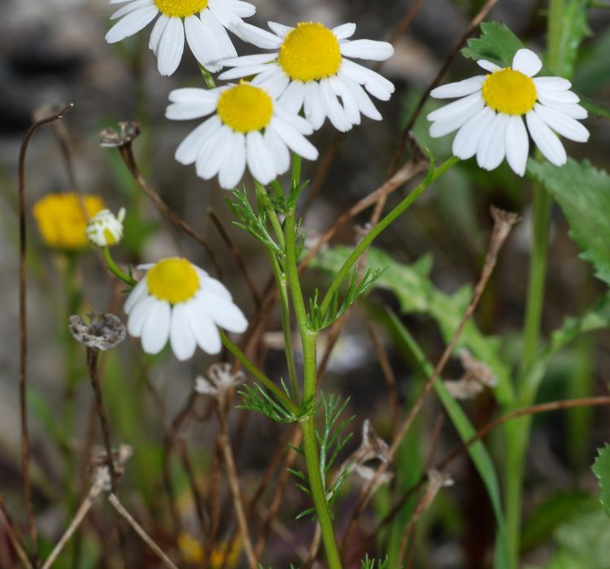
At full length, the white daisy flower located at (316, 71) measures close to 0.9 in.
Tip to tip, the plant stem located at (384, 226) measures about 1.0 in.
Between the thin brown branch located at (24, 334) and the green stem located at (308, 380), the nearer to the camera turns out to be the green stem.
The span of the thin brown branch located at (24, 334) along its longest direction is 2.8 in.
